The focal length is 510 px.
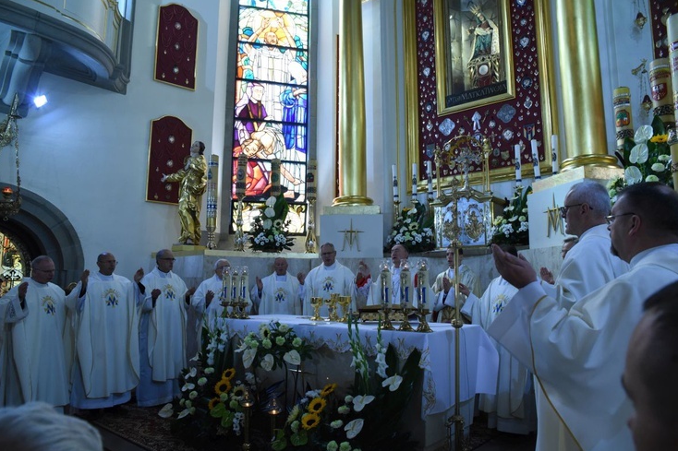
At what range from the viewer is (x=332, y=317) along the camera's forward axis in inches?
193

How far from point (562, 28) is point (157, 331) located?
22.7 ft

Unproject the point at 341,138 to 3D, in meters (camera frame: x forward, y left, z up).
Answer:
(9.73, -0.04, 1.64)

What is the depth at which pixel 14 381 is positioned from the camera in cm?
520

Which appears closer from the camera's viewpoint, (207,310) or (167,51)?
(207,310)

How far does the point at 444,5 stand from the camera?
1032 centimetres

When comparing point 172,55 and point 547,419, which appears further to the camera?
point 172,55

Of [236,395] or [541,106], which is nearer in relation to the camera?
[236,395]

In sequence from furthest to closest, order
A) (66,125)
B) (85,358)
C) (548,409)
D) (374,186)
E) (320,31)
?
(320,31), (374,186), (66,125), (85,358), (548,409)

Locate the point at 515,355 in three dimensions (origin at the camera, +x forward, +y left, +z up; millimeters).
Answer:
(1917, -662, -487)

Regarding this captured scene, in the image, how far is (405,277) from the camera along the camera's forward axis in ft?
13.1

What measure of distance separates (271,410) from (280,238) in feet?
15.4

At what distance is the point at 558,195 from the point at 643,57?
10.1ft

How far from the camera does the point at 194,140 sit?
10226 millimetres

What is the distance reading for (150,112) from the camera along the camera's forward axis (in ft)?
31.8

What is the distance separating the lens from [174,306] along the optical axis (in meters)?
6.56

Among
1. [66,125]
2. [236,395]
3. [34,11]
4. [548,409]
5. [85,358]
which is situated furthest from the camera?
[66,125]

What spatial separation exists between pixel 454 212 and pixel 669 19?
2.17 meters

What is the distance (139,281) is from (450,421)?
4.17 m

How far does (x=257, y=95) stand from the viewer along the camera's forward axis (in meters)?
11.9

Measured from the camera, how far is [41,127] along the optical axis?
831 centimetres

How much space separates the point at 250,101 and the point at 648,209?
35.2ft

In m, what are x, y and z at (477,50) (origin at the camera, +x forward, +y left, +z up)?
(9.83, -2.64, 3.36)
